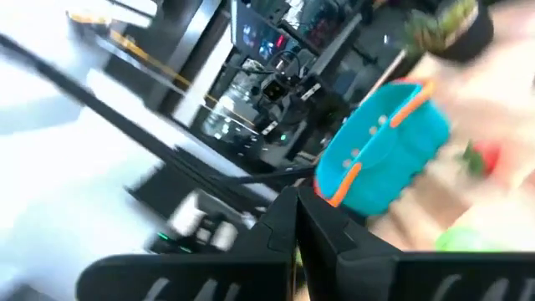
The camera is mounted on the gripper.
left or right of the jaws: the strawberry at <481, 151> Right, that's it.
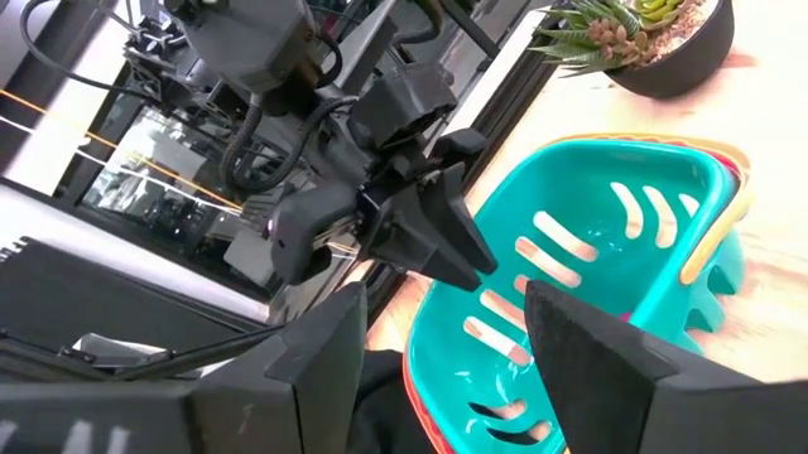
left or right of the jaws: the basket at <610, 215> Right, that's it.
